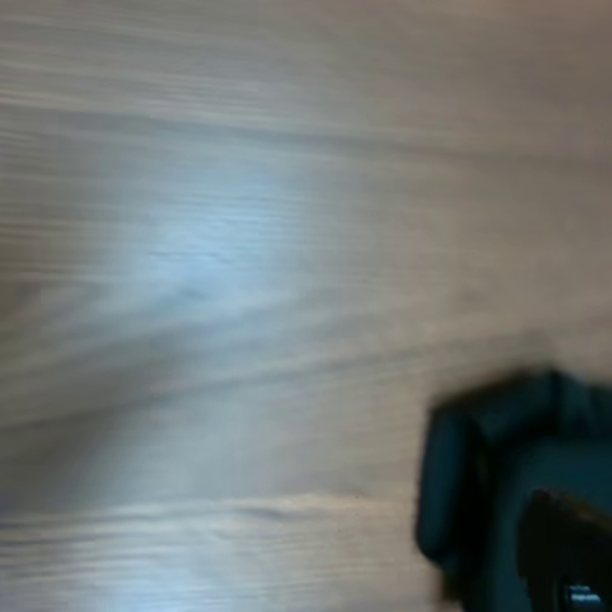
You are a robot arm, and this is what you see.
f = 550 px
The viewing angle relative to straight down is 20 deg.
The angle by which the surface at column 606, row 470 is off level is 6 deg.
